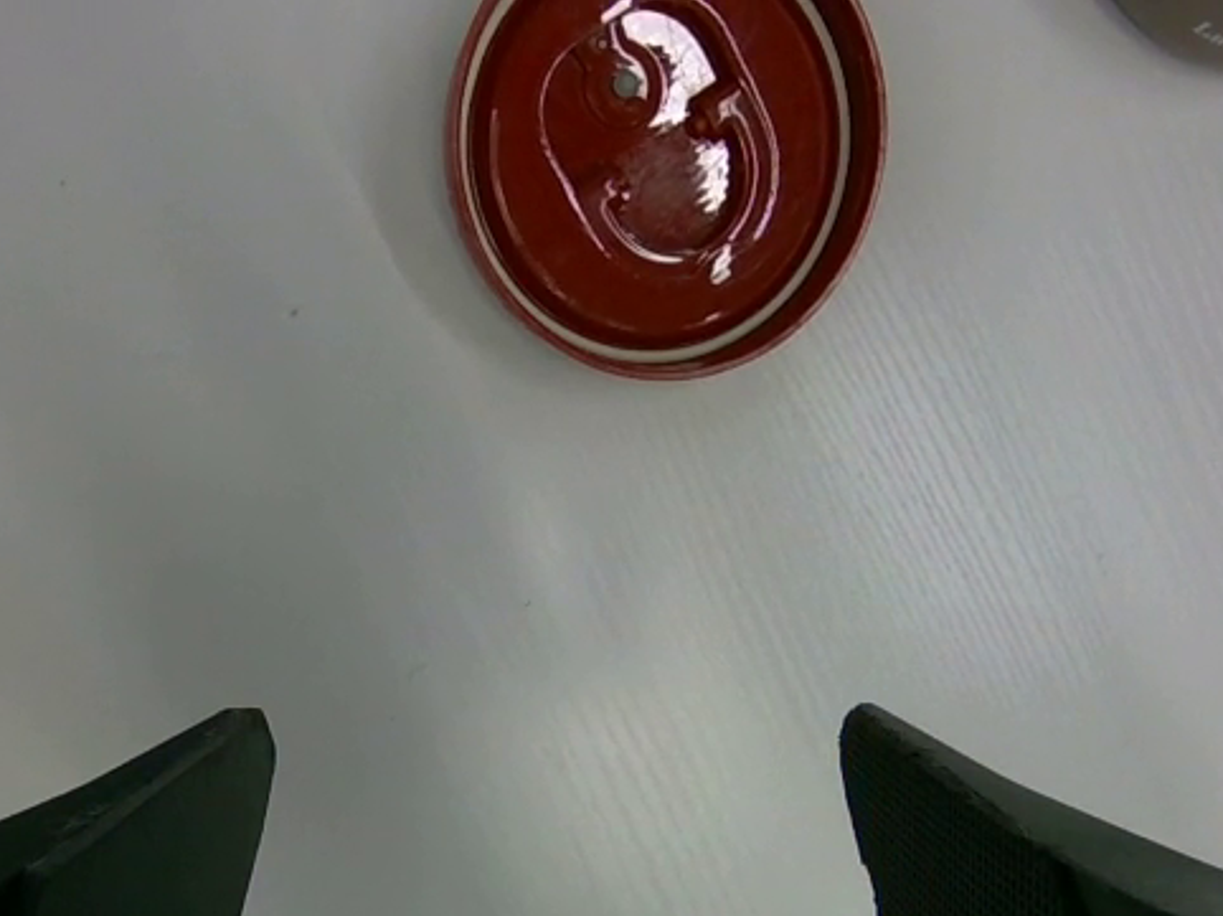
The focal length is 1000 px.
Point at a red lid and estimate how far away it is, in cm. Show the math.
Location: (666, 161)
Edges: (452, 186), (876, 186)
Span in the image = 876 - 452 = 424 px
Actual span ≈ 11.2 cm
Distance from the camera = focal length × actual span / span in the image = 1000 × 11.2 / 424 = 26.4 cm
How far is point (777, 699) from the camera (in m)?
0.30
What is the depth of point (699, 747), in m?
0.30
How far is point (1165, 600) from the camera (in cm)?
30.7
